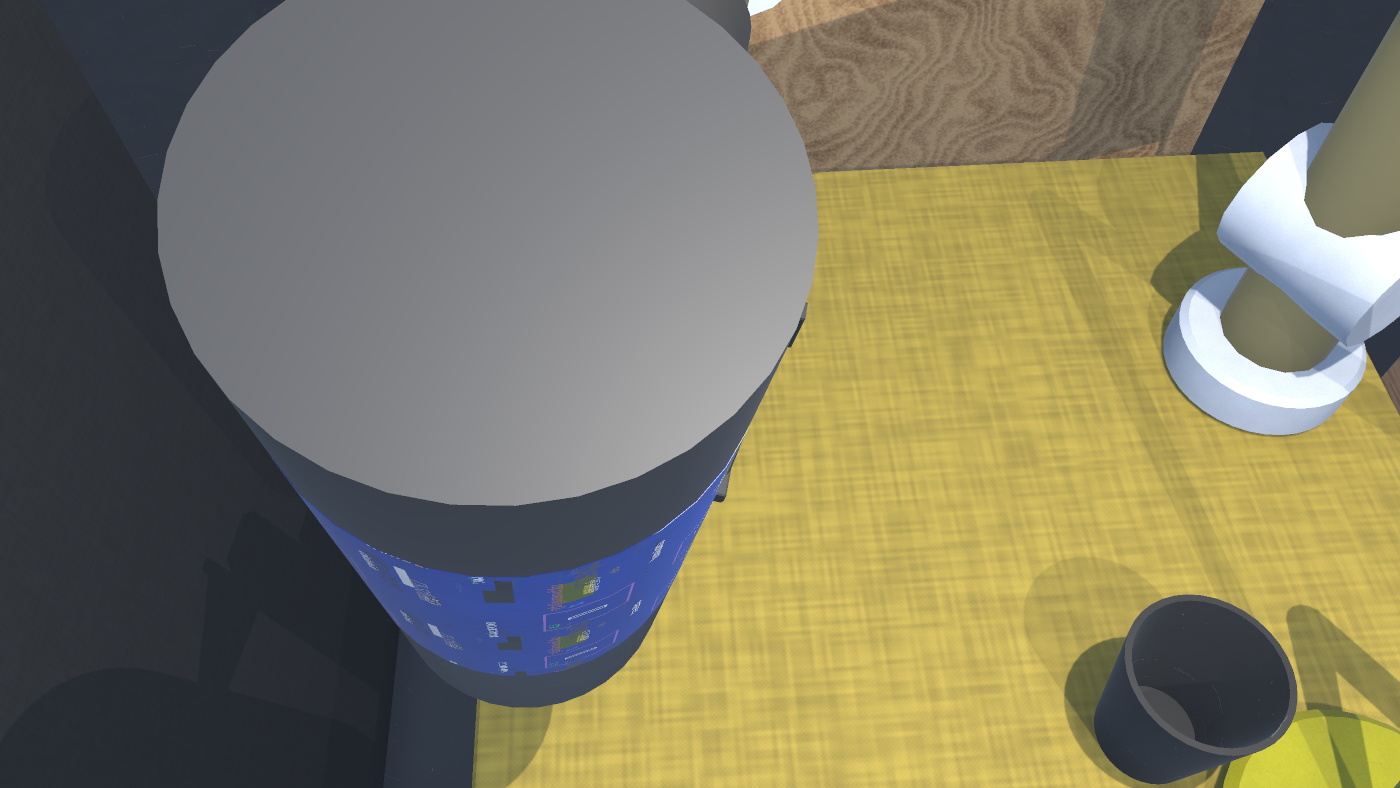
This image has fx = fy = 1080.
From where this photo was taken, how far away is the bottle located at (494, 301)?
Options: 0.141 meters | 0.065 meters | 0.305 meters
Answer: 0.141 meters
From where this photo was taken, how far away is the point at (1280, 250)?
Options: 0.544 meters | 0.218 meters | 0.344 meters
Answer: 0.544 meters
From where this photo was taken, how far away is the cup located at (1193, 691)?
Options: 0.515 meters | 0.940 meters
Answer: 0.515 meters
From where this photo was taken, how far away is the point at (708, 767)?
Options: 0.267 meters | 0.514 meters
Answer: 0.514 meters
